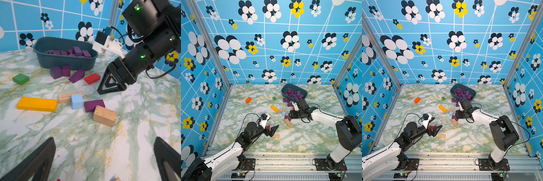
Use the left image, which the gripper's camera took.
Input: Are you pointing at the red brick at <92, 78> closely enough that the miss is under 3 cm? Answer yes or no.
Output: No.
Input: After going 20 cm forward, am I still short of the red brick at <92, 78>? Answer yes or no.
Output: Yes.
